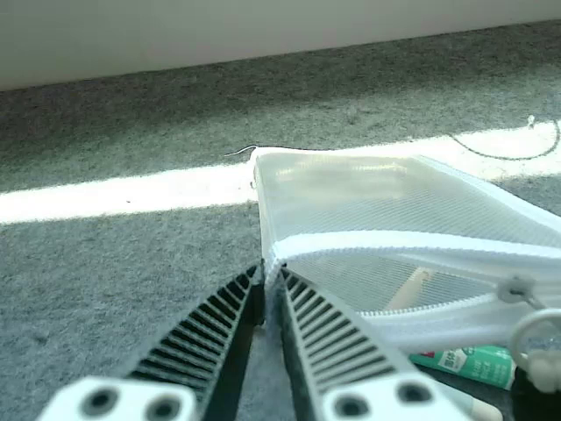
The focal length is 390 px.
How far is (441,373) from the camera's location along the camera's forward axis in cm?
20.9

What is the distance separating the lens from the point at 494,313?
121 mm

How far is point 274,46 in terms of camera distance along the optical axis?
45.2 centimetres

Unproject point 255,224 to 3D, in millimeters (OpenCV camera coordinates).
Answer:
(-18, 11, 293)

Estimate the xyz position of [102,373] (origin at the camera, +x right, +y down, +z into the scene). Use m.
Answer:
(-0.102, 0.094, 0.228)

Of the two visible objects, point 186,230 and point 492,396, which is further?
point 186,230

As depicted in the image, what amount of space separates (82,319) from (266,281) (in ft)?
0.588

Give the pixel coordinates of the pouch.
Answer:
(394, 220)

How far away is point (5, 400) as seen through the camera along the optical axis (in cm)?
22.3

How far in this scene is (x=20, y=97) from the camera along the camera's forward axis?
17.41 inches

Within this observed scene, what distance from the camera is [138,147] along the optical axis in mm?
365

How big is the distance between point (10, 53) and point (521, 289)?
514 mm

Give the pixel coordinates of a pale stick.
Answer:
[408, 288]

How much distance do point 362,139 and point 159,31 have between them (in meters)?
0.252

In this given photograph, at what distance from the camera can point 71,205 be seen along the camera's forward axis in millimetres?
323

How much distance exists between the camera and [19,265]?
28.6 centimetres

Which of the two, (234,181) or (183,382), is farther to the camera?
(234,181)

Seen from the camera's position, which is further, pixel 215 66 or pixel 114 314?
pixel 215 66

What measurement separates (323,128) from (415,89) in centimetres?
10.6
